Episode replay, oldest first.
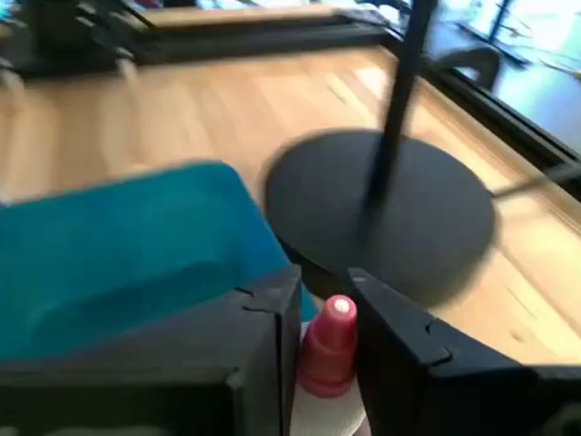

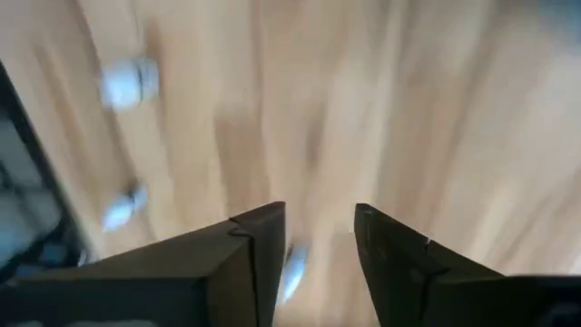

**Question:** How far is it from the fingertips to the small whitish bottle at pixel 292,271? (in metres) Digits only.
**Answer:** 0.227

